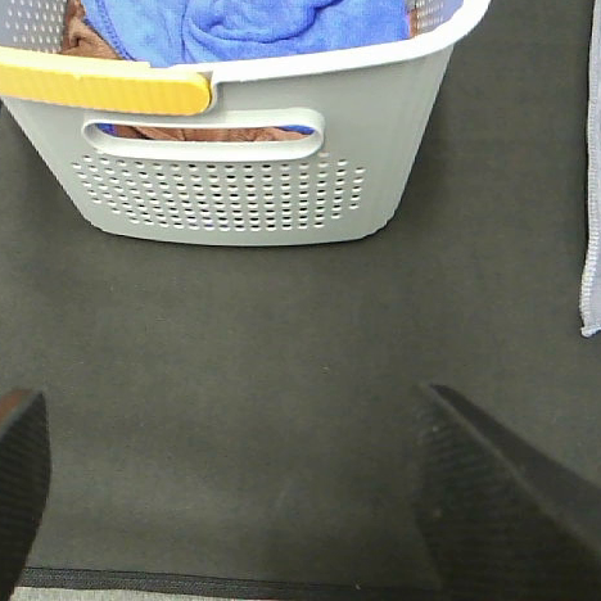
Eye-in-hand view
How far does the hand have to reach forward to get level with the blue cloth at (x=171, y=23)? Report lengths in millimeters. Answer in a sentence.
The forward offset of the blue cloth at (x=171, y=23) from the gripper's fingertips along the approach axis is 389 mm.
How much more forward travel do the fingers need to be level with the brown cloth at (x=82, y=41)? Report lengths in millimeters. Answer in a sentence.
The forward offset of the brown cloth at (x=82, y=41) from the gripper's fingertips along the approach axis is 372 mm.
Robot, how far forward along the approach axis is the yellow handle from your fingertips? Report lengths in millimeters. Answer in a sentence.
Along the gripper's pointing direction, the yellow handle lies ahead of the fingertips by 197 mm.
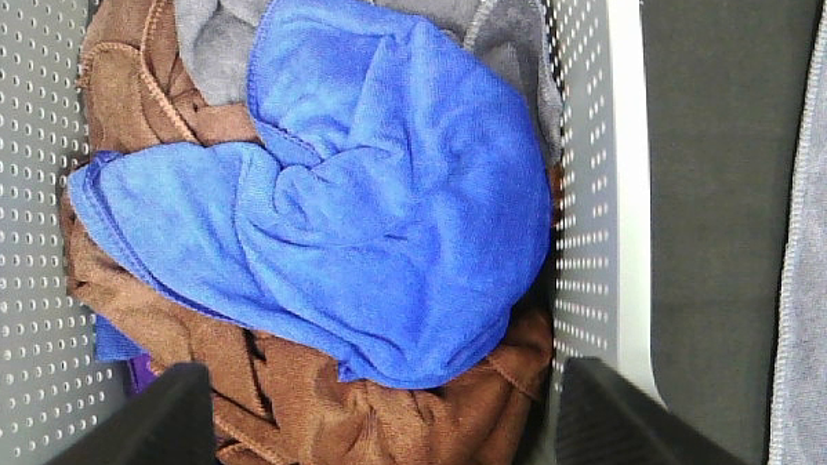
How far does the hand have to reach forward to get level with the brown cloth at (x=325, y=440)? Report lengths in millimeters. Answer in a sentence.
The forward offset of the brown cloth at (x=325, y=440) from the gripper's fingertips along the approach axis is 168 mm.
How much more forward travel do the fingers need to be level with the blue cloth at (x=377, y=239)? Report lengths in millimeters. Answer in a sentence.
The forward offset of the blue cloth at (x=377, y=239) from the gripper's fingertips along the approach axis is 214 mm.
